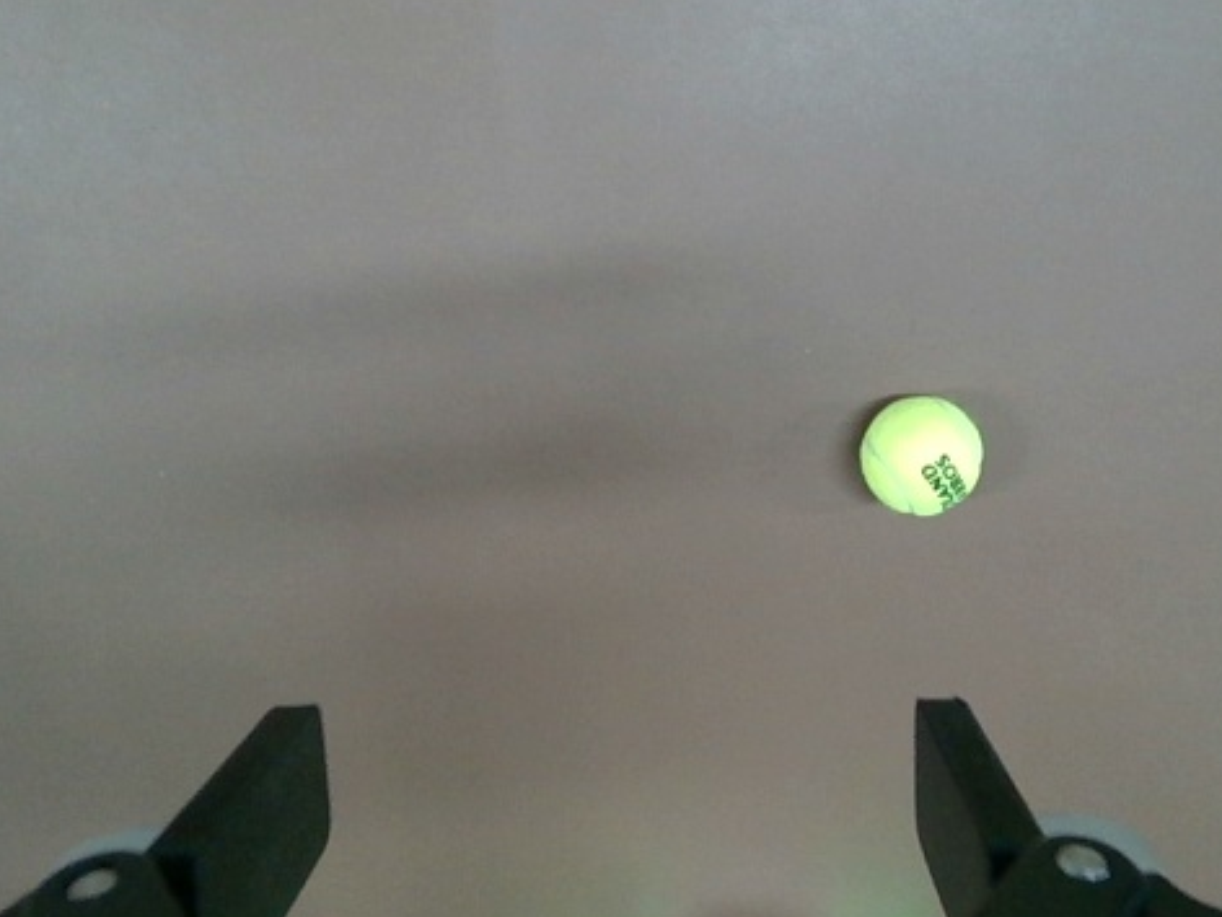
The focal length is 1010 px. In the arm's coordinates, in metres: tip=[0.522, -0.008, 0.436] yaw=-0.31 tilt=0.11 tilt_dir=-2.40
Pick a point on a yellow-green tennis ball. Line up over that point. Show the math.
Yellow-green tennis ball: at (920, 452)
Spot straight below the gripper: (704, 295)
Gap right in the picture ≈ 0.121 m
Gap up in the picture ≈ -0.080 m
Picture right, in the arm's axes = (cos(yaw), sin(yaw)) = (cos(-0.31), sin(-0.31)) = (0.952, -0.305)
Picture up, in the arm's axes = (-sin(yaw), cos(yaw)) = (0.305, 0.952)
Move = gap right * picture right + gap up * picture up = 0.121 * (0.952, -0.305) + (-0.080) * (0.305, 0.952) = (0.091, -0.113) m
Target = tip + move = (0.522, -0.008) + (0.091, -0.113) = (0.613, -0.121) m
Length of the move = sqrt(0.091^2 + (-0.113)^2) = 0.145 m
Lined up already (within 0.02 m)? 0.145 >= 0.02, so no
